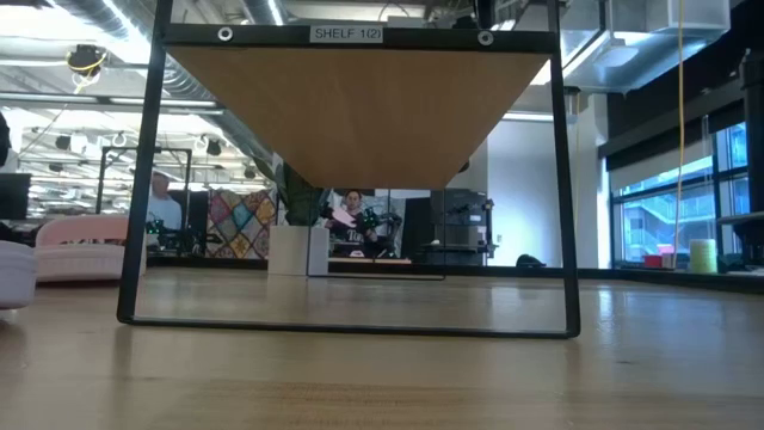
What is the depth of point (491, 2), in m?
0.476
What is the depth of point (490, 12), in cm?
48.6
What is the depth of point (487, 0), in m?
0.476
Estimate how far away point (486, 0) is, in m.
0.477
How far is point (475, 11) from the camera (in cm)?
52.2
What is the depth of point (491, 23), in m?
0.498
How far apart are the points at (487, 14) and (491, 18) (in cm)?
0.7
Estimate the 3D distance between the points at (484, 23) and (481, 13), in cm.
1.4
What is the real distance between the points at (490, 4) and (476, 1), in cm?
6.1
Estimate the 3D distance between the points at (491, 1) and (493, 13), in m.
0.016
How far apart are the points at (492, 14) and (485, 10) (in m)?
0.012
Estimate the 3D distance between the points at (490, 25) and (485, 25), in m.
0.006
